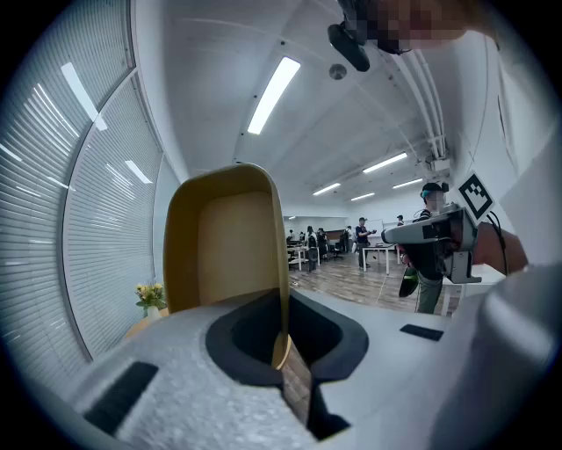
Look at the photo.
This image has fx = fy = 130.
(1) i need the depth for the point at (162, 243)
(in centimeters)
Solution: roughly 141 cm
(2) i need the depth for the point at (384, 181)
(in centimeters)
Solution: roughly 514 cm
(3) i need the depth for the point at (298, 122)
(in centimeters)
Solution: roughly 264 cm
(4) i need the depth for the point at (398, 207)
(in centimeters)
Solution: roughly 487 cm
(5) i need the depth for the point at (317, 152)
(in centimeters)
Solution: roughly 369 cm
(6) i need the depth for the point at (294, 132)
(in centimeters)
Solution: roughly 294 cm
